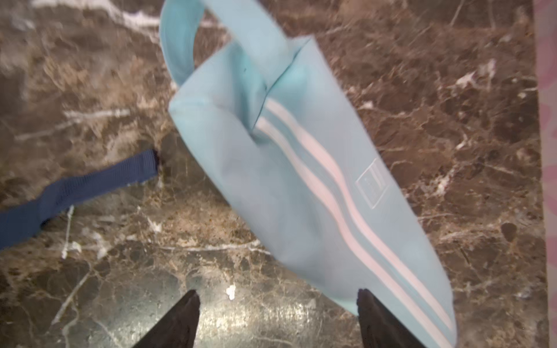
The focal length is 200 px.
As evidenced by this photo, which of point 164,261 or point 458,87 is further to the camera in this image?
point 458,87

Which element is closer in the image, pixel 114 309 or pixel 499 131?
pixel 114 309

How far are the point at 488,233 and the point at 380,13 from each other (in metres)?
0.212

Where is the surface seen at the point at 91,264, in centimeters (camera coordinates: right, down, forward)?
(-14.3, 6.5, 14.8)

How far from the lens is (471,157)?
18.1 cm

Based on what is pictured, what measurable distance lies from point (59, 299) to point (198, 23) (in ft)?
0.745

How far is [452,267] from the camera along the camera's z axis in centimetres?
17.8

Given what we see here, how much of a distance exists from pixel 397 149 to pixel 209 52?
0.579 ft

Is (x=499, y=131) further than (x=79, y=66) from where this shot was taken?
Yes

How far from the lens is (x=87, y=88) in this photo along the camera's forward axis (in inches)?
5.85

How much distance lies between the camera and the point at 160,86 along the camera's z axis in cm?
15.4

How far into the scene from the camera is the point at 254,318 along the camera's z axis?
0.160 m

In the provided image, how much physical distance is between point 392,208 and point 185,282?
0.591ft

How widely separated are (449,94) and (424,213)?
10.4cm

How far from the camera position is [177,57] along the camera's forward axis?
6.06 inches

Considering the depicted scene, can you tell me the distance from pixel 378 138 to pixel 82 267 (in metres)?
0.257

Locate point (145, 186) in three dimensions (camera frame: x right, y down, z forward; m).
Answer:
(-0.105, 0.009, 0.152)

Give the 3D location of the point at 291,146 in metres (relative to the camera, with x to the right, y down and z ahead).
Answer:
(0.010, -0.021, 0.157)

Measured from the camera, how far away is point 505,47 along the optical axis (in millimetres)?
185

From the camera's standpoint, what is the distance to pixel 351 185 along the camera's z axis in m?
0.162

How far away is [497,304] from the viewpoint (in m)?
0.183
